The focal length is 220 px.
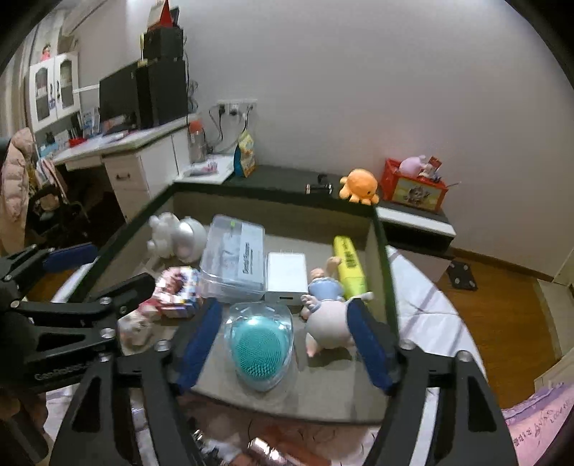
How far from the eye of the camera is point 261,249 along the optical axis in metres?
0.211

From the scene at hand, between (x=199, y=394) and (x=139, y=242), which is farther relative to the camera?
(x=139, y=242)

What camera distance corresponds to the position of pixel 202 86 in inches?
37.57

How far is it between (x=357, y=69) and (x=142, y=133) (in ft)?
3.457

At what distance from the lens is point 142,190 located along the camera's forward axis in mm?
852

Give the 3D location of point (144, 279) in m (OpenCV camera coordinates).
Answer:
(-0.085, 0.021, 0.116)

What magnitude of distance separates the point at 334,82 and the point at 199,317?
1.148 meters

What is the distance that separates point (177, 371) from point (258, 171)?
117.6 centimetres

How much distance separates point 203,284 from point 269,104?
1.106 metres

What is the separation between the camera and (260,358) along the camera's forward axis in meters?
0.138

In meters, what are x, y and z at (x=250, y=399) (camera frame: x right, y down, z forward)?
(-0.024, 0.115, 0.135)

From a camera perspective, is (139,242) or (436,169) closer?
(139,242)

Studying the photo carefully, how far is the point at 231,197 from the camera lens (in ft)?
0.900

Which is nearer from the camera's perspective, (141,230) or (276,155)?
(141,230)

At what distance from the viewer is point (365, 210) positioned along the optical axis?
9.83 inches

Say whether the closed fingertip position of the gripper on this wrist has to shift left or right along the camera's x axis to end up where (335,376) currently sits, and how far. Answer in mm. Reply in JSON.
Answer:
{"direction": "right", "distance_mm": 41}

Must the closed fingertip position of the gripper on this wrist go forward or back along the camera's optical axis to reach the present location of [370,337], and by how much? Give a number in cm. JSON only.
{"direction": "back", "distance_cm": 4.9}

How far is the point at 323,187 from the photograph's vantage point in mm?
972

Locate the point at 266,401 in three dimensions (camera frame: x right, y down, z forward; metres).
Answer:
(-0.012, 0.116, 0.134)

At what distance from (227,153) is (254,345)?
126.1 cm

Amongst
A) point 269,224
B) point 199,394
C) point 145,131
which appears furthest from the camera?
point 145,131

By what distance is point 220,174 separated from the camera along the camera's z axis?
102.2 cm

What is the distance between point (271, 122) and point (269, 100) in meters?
0.125

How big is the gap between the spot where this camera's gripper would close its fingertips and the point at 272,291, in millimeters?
58

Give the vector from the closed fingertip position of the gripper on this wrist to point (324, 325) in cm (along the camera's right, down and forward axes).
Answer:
(2.9, 2.1, 2.2)

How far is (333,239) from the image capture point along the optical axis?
0.270 meters

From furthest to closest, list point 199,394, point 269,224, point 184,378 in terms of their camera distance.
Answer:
point 269,224, point 199,394, point 184,378
